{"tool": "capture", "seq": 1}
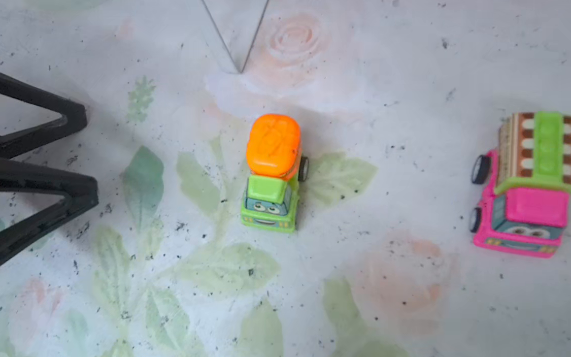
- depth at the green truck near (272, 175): 16.4 cm
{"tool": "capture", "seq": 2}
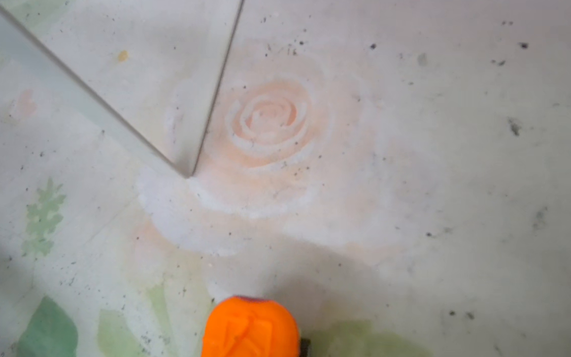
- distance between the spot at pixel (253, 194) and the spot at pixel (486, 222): 8.0 cm
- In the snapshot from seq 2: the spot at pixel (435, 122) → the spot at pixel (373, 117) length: 2.2 cm
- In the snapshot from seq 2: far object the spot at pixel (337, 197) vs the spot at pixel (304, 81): The spot at pixel (304, 81)
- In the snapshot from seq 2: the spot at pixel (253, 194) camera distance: 13.4 cm
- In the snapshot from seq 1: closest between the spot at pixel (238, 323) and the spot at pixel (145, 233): The spot at pixel (238, 323)
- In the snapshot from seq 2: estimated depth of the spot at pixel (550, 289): 10.6 cm
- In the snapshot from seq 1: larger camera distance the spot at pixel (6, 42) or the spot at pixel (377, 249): The spot at pixel (6, 42)
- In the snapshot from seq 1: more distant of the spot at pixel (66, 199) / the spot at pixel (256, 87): The spot at pixel (256, 87)
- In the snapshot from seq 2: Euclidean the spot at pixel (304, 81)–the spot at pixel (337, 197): 5.0 cm
